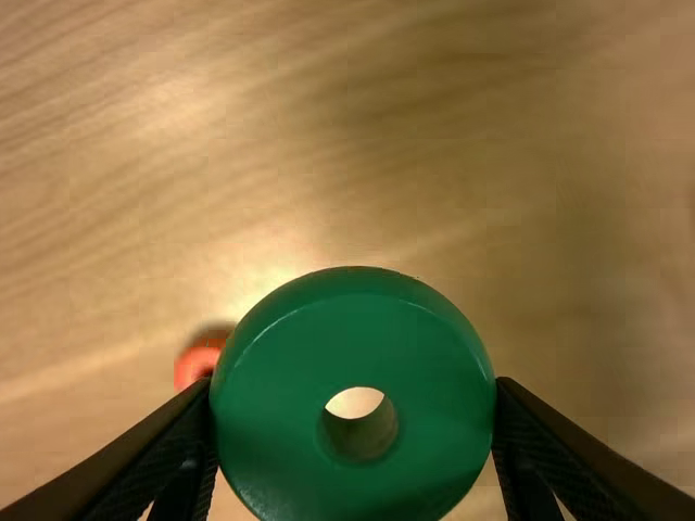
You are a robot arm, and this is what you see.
(1) At what distance from the camera does the spot at (x=239, y=359) appear in millimeters? Number only.
Solution: 74
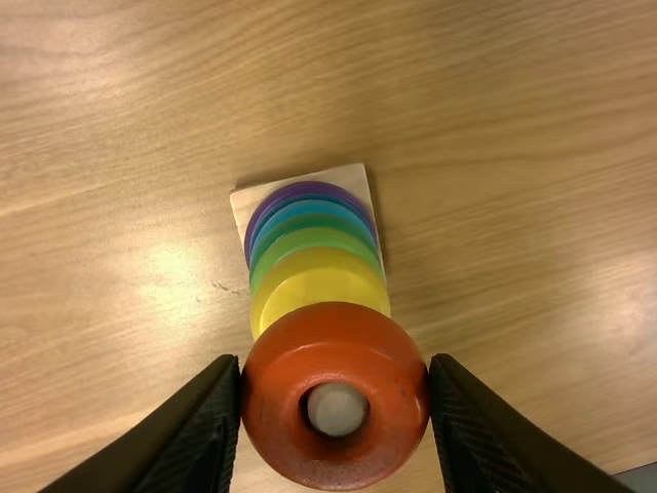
(2) At what distance from the camera does the spot at (x=601, y=365) appear in millimeters? Number only.
Solution: 319
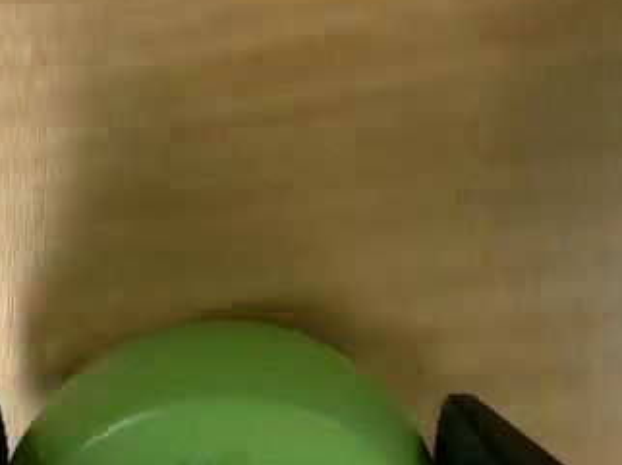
(3) At what distance from the camera does the spot at (x=539, y=112) appear in millimeters? Number only.
Solution: 100
